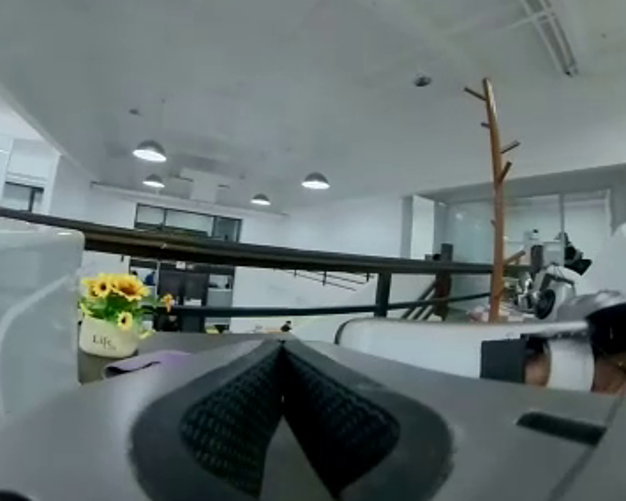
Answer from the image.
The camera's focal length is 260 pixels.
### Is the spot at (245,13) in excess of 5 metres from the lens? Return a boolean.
False

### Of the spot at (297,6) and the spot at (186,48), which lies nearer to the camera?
spot at (297,6)

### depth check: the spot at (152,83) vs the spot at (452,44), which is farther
spot at (152,83)

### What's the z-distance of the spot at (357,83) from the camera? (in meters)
3.24

